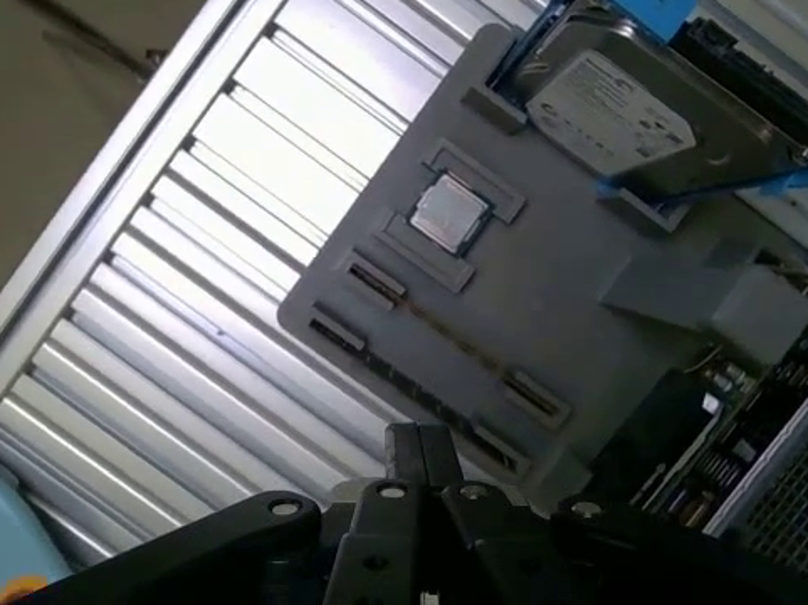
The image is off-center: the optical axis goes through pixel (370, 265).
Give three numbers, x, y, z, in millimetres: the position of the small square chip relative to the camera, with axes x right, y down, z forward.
[42, -29, 357]
